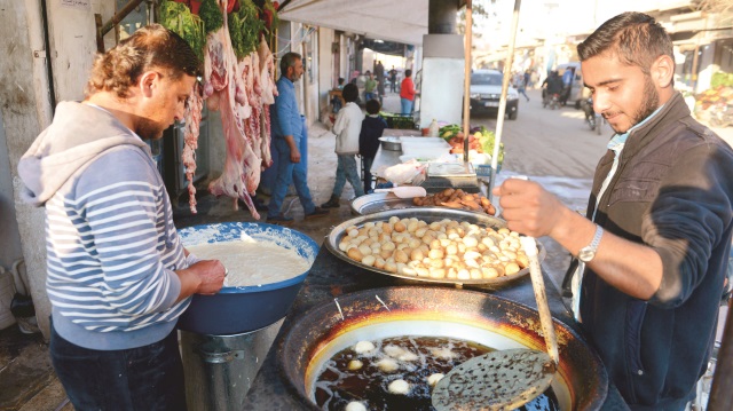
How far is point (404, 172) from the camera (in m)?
4.12
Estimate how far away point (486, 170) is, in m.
4.75
